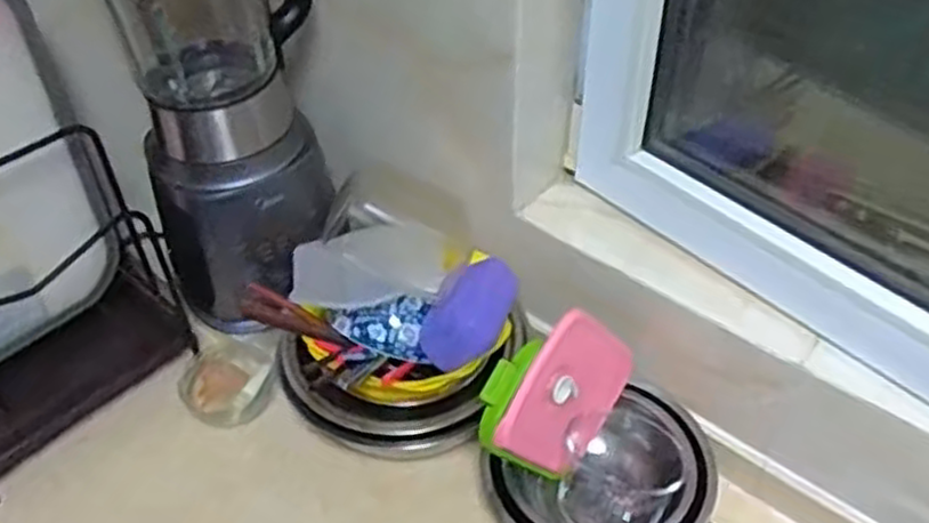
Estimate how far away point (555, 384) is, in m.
0.77
